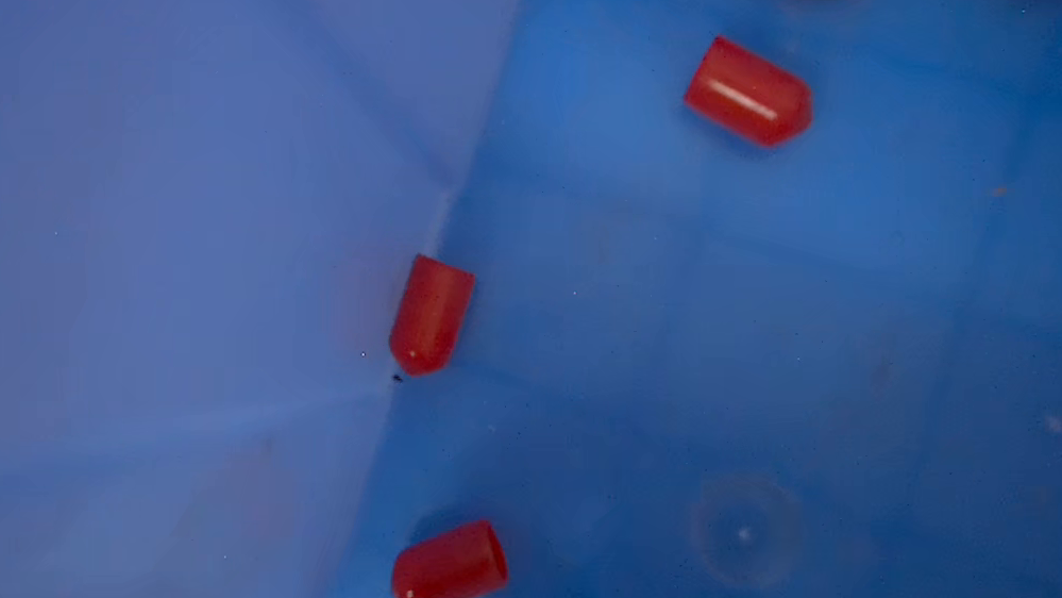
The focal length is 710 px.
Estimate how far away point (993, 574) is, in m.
0.11
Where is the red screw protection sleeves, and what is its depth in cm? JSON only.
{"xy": [452, 568], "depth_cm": 11.9}
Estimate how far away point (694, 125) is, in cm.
12.3
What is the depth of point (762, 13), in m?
0.12
